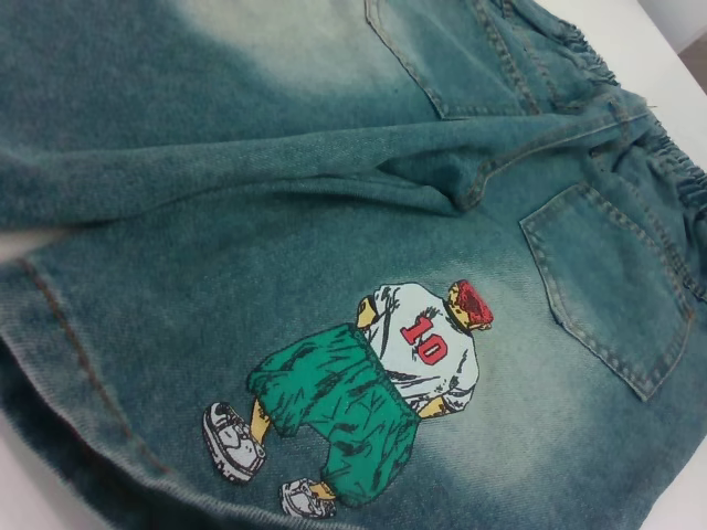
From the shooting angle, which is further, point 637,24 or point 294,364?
point 637,24

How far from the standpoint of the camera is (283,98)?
31.2 centimetres

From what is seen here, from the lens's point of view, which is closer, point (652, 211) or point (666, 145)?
point (652, 211)

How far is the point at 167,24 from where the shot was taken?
291 millimetres

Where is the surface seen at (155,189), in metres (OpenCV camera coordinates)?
(-0.063, -0.026, 0.222)

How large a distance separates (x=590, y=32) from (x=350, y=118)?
0.408m

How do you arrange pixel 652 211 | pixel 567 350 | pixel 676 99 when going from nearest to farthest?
1. pixel 567 350
2. pixel 652 211
3. pixel 676 99

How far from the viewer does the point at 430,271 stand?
0.310 meters

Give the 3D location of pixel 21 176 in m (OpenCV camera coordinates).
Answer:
(-0.094, -0.027, 0.197)

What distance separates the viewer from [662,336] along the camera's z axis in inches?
15.71

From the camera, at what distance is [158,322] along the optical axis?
0.688 ft

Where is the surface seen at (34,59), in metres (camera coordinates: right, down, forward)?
(-0.110, -0.074, 0.240)

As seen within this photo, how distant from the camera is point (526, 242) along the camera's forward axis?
36.9 cm

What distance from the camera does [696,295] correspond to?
1.488ft

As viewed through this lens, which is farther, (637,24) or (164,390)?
(637,24)

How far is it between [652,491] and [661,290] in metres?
0.151

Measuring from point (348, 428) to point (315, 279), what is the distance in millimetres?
59

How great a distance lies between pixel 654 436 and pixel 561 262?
0.335ft

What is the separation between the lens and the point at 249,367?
22.5cm

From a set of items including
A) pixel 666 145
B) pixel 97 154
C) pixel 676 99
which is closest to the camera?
pixel 97 154

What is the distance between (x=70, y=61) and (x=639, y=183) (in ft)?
1.270

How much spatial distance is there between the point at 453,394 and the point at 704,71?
2.648 feet

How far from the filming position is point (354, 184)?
11.33 inches
